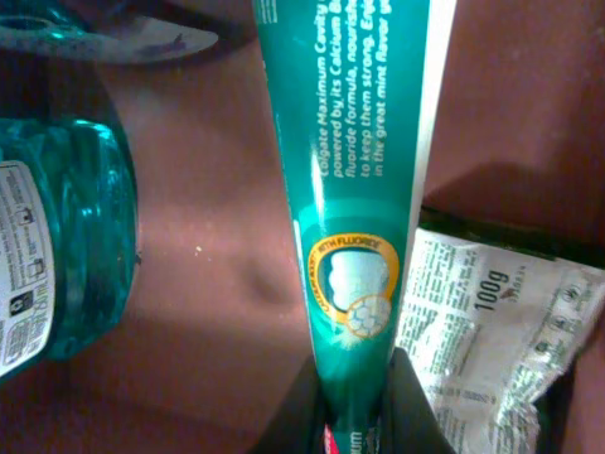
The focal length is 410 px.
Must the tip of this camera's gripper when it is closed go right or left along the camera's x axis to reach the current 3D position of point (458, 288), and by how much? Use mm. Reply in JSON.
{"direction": "right", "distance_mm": 32}

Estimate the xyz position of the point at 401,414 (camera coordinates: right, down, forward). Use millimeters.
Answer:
(16, 30, 64)

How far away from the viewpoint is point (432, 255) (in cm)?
10.4

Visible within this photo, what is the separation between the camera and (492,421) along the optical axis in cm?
11.0

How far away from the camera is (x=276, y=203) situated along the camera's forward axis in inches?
5.61

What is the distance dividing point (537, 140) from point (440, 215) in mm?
36

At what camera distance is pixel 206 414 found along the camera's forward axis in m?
0.17

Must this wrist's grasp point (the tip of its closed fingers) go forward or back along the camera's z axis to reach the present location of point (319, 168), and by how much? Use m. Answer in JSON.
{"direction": "back", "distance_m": 0.037}

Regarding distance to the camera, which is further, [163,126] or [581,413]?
[163,126]

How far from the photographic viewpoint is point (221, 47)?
0.13 meters

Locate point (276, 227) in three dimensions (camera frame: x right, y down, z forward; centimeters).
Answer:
(-0.9, 0.0, 14.5)

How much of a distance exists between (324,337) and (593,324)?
0.08 m

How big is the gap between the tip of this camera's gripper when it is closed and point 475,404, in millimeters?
47

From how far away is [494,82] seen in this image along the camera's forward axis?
0.12m

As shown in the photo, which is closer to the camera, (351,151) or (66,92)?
(351,151)

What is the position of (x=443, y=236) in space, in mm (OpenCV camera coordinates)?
(36, 2, 103)

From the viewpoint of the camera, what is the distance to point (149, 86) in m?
0.14

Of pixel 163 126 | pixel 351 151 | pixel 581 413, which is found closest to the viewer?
pixel 351 151

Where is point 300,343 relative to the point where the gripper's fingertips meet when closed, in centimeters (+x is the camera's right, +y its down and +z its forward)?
(-0.8, 0.9, 5.8)

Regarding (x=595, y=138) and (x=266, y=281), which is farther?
(x=266, y=281)

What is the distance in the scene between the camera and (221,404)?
0.17m

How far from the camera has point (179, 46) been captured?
10.9 cm

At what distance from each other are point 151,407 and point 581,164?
0.18 meters

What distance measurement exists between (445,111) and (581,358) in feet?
0.27

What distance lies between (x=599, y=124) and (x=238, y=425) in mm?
167

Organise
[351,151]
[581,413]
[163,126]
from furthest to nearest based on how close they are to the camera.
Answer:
[163,126] → [581,413] → [351,151]

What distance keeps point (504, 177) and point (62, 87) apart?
154 mm
